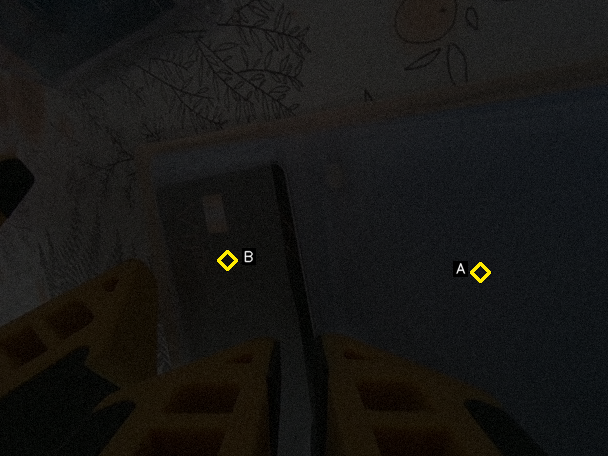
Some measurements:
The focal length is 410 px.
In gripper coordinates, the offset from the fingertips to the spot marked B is 2.1 centimetres left, 0.2 centimetres up and 3.6 centimetres forward.
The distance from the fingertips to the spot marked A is 4.4 centimetres.
